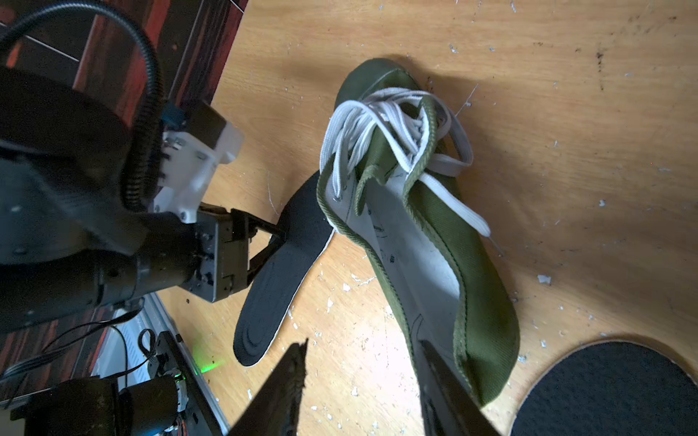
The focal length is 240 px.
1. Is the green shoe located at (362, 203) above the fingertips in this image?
Yes
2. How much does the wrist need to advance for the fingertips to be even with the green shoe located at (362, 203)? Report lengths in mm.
Approximately 95mm
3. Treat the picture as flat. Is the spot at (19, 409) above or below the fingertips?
Below
